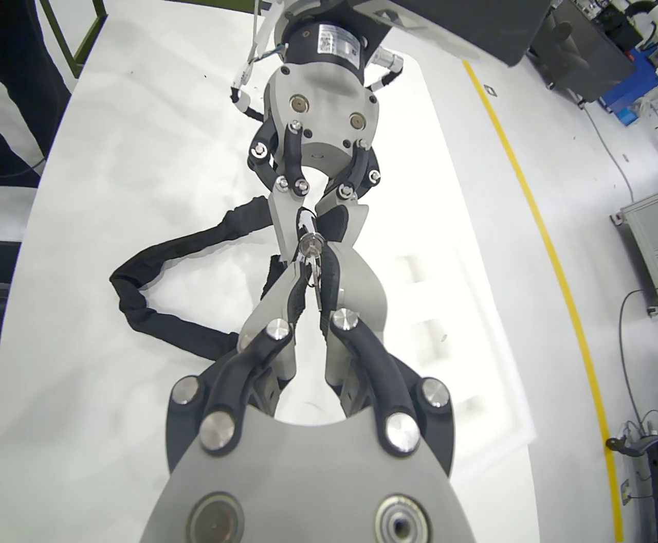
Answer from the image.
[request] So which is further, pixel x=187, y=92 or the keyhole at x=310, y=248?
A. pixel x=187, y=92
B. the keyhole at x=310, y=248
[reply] A
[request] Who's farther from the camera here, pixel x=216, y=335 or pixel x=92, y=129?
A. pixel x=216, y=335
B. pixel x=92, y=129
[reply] B
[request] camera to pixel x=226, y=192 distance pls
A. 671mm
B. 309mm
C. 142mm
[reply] B
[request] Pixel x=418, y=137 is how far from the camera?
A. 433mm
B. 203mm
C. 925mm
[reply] A
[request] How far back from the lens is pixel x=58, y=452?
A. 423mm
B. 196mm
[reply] B
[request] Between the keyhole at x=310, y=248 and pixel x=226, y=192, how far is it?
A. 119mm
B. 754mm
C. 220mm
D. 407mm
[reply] C
